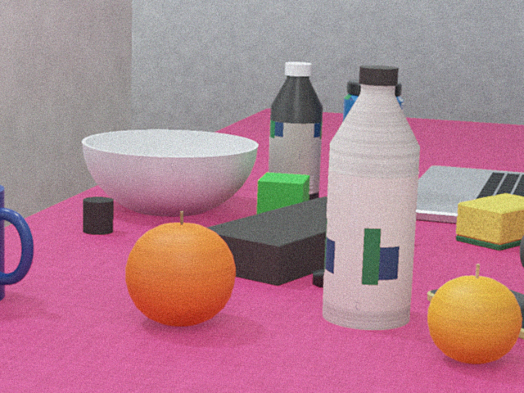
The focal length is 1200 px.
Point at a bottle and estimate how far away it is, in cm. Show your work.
Location: (296, 128)
Opposite edges: (269, 129), (321, 132)
Size in the image = sqrt((321 - 269)^2 + (132 - 129)^2) = 52 px
Real size ≈ 5.9 cm
Depth = focal length * real size / size in the image = 1200 * 5.9 / 52 = 136.2 cm
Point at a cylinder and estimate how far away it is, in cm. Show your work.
Location: (97, 215)
Opposite edges: (98, 196), (98, 234)
Size in the image = 234 - 196 = 38 px
Real size ≈ 3.8 cm
Depth = focal length * real size / size in the image = 1200 * 3.8 / 38 = 120.0 cm
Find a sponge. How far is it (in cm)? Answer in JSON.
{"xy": [491, 222], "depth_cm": 120.1}
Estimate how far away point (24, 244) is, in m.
0.937
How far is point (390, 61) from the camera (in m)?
4.001
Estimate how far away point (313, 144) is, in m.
1.370
